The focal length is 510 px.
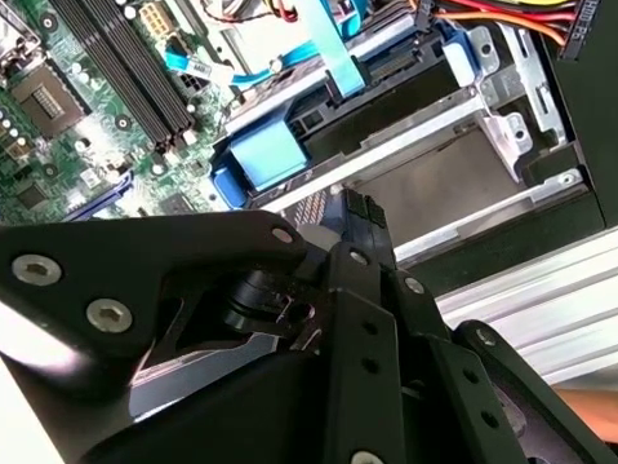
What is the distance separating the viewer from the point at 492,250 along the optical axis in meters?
0.207

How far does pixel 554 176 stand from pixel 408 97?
0.208ft

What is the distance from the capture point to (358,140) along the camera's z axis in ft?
0.696

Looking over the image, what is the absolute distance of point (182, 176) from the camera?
378 millimetres

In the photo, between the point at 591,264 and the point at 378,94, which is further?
the point at 591,264

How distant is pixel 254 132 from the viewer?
213 mm

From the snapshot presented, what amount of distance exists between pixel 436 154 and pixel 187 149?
0.569 ft

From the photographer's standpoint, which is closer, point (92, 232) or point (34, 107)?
point (92, 232)

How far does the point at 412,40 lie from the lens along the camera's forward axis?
19.6 cm

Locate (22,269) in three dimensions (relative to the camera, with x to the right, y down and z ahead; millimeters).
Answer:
(-41, 5, 72)

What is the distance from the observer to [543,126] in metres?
0.187

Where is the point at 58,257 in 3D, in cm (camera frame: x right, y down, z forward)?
(-3.8, 0.4, 7.7)

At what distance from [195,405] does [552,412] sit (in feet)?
0.234

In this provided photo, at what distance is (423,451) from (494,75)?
0.160 m

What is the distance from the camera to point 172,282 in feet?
0.298

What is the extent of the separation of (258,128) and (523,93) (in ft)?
0.344

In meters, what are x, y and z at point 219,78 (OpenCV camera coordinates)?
(-0.050, -0.086, 0.292)

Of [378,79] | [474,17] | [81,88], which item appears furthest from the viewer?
[81,88]

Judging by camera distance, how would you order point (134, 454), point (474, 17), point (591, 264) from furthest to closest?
point (591, 264) → point (474, 17) → point (134, 454)

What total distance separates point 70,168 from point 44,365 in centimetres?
35.2

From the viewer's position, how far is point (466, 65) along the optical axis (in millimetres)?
184

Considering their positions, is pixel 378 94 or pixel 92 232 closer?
pixel 92 232

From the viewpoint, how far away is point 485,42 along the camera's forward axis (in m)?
0.185
